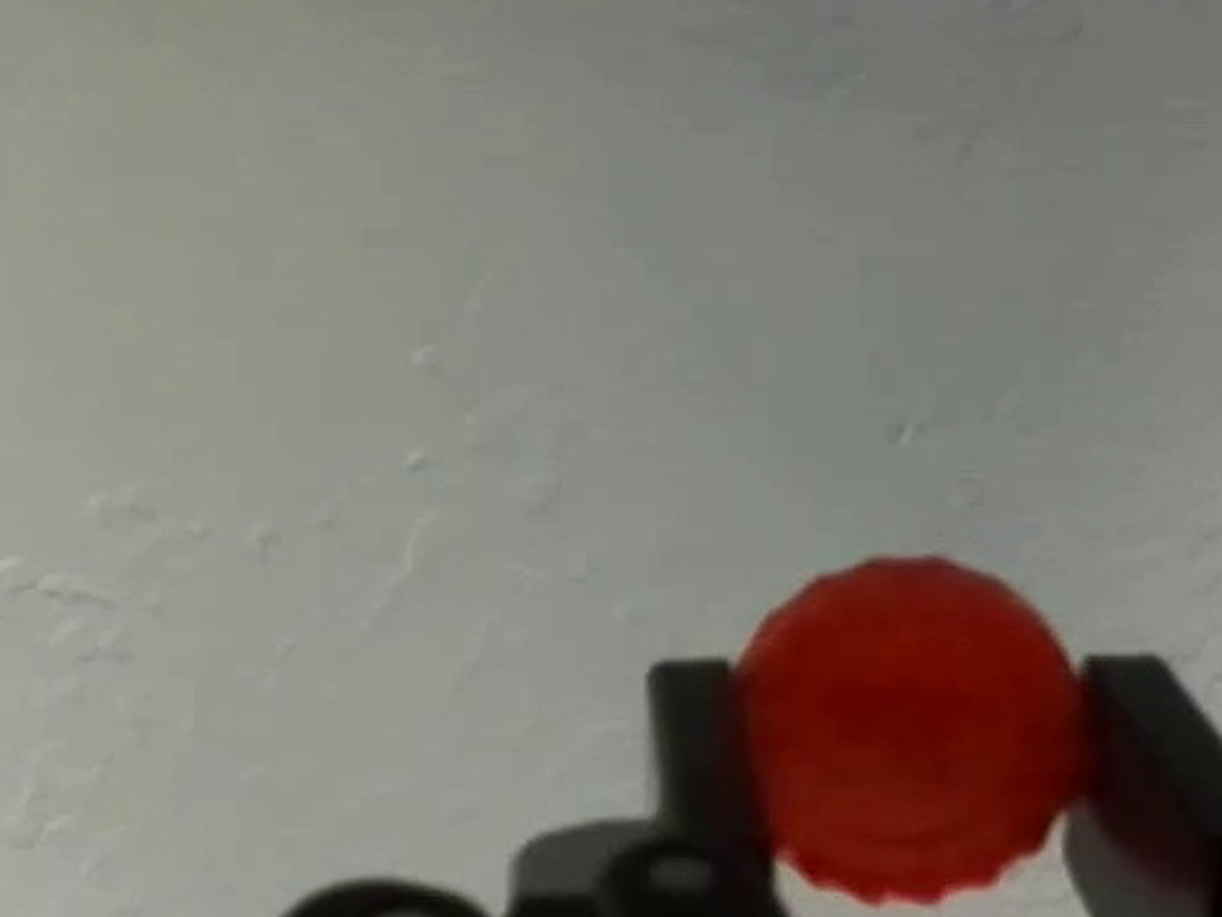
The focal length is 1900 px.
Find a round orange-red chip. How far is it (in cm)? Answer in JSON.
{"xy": [905, 672], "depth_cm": 15.7}
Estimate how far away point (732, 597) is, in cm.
32.2
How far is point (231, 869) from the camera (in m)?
0.316
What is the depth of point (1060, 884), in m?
0.328
